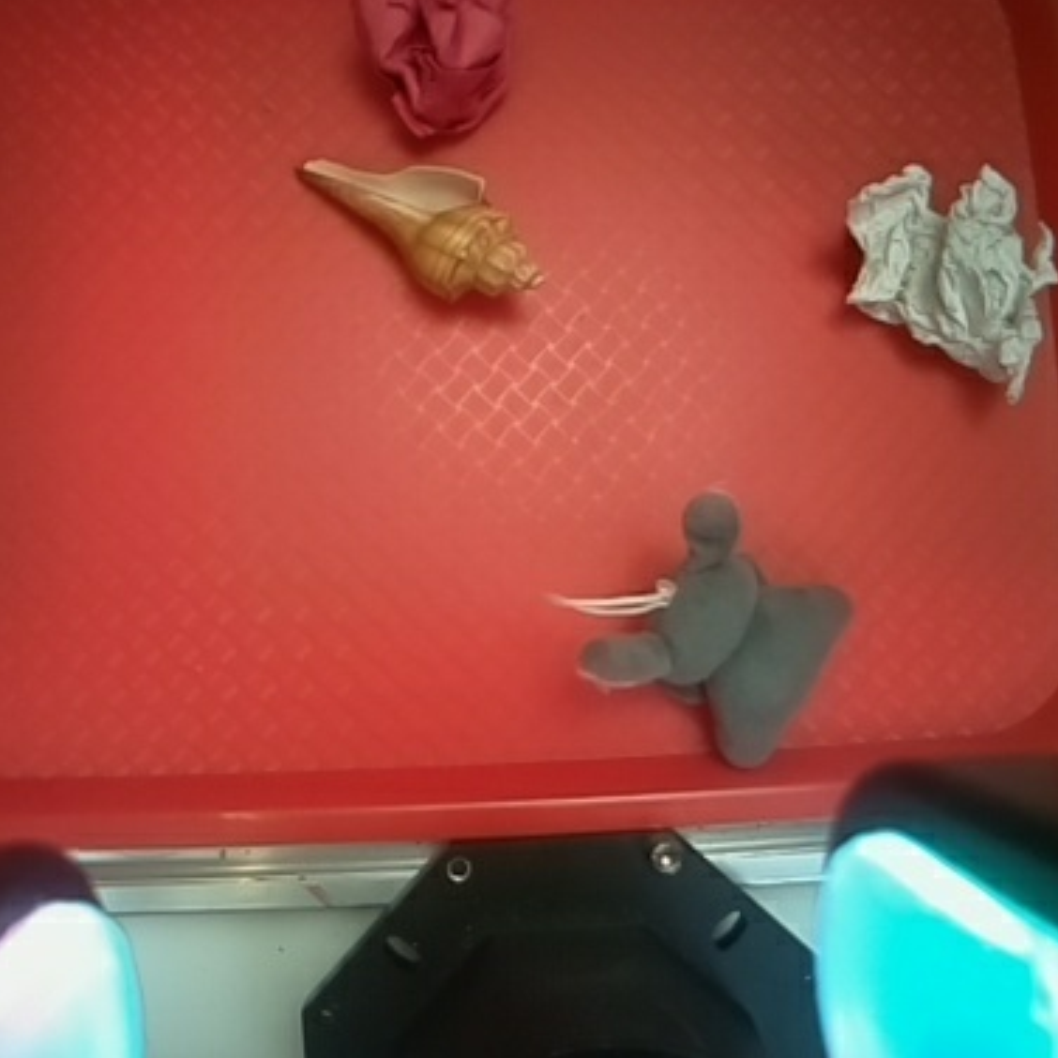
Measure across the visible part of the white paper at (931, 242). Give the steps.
True size ≈ 6.3 cm
Endpoints: (855, 198), (1039, 306)
Apparent size = √((1039 - 855)² + (306 - 198)²) = 213 px
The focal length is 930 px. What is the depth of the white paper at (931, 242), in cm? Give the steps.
Depth = focal length · true size / apparent size = 930 · 6.3 / 213 = 27.5 cm
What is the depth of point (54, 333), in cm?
29.4
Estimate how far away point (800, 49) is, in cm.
30.3
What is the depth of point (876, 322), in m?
0.295
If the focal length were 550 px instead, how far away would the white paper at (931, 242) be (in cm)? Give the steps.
Depth = focal length · true size / apparent size = 550 · 6.3 / 213 = 16.3 cm
